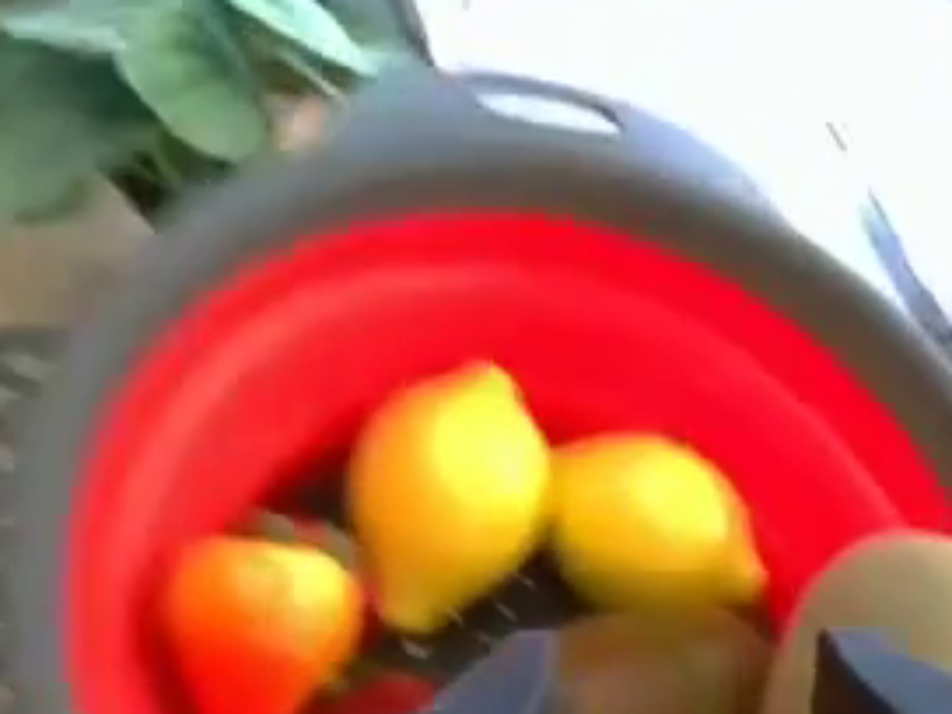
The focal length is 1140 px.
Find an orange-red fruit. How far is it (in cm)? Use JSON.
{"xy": [253, 621], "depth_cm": 19.6}
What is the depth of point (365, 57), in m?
0.366
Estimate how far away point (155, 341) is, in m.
0.190
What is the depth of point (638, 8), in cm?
221.8
